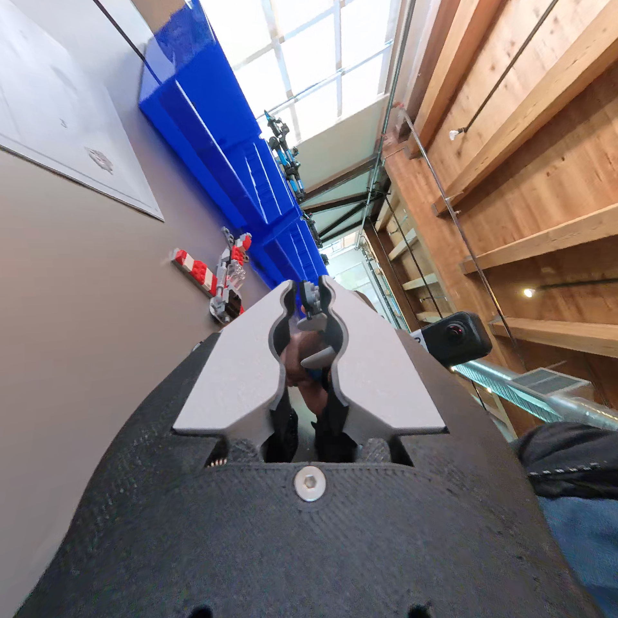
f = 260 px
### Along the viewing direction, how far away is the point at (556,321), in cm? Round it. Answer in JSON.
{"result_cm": 356}

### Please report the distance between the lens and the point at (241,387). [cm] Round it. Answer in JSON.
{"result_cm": 7}

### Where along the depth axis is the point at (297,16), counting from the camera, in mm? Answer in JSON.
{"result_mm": 2521}

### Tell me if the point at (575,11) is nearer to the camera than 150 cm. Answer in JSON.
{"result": false}

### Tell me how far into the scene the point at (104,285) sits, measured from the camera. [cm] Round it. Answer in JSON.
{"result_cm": 14}

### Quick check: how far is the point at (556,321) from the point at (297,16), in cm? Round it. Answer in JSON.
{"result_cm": 473}

